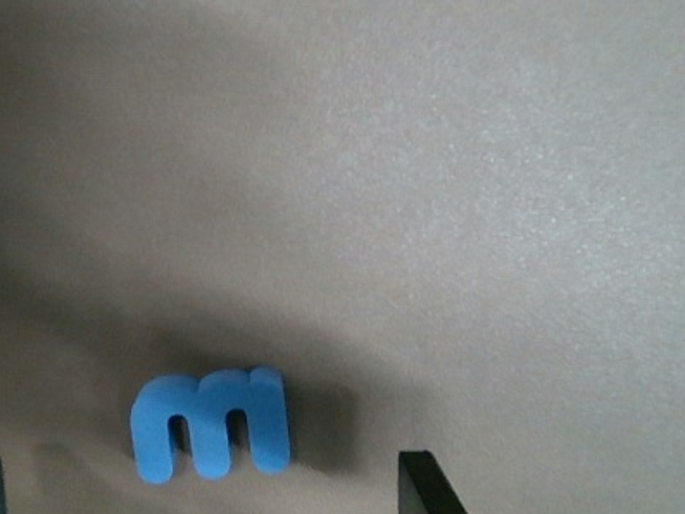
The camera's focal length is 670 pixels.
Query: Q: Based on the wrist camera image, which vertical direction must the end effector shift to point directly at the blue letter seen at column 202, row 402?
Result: up
